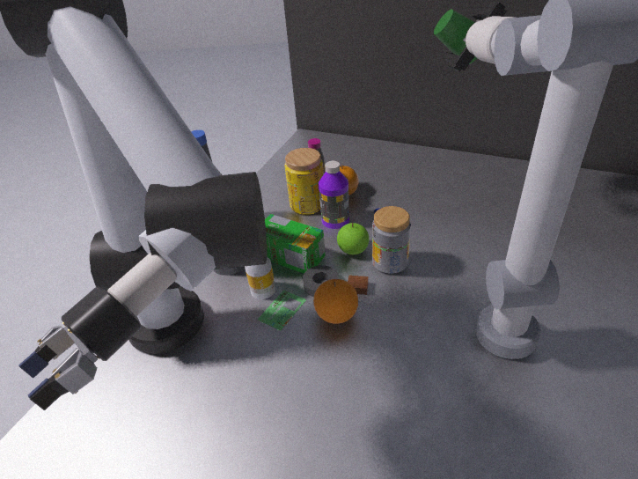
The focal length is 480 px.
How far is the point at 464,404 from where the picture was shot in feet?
2.378

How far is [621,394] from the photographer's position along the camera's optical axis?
72.1cm

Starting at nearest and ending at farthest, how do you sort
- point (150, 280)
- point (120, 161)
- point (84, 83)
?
1. point (150, 280)
2. point (84, 83)
3. point (120, 161)

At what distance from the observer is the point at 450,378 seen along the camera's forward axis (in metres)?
0.761

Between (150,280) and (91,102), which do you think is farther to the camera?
(91,102)

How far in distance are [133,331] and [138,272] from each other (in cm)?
6.2

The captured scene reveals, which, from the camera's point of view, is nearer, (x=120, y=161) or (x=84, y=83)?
(x=84, y=83)

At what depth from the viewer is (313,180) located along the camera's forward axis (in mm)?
1061

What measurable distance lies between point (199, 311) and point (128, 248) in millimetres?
193

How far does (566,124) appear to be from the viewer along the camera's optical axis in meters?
0.540

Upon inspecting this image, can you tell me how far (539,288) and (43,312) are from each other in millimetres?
1759

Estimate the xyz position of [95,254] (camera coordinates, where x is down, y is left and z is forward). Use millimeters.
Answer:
(22, 346, 732)

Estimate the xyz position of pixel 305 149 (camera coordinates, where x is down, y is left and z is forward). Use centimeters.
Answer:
(-20.5, 3.0, 108.7)

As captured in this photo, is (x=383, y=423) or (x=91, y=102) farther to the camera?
(x=383, y=423)

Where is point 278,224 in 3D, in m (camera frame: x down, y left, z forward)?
(-0.030, 0.084, 0.982)

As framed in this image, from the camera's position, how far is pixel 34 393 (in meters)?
0.410

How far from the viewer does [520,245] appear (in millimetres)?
665

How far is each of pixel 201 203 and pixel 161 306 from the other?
368 mm

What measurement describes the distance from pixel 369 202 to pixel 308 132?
0.409m

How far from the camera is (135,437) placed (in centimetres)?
71.8

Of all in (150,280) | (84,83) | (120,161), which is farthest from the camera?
(120,161)

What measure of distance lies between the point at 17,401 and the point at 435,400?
54.79 inches

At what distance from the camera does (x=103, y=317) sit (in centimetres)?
45.6
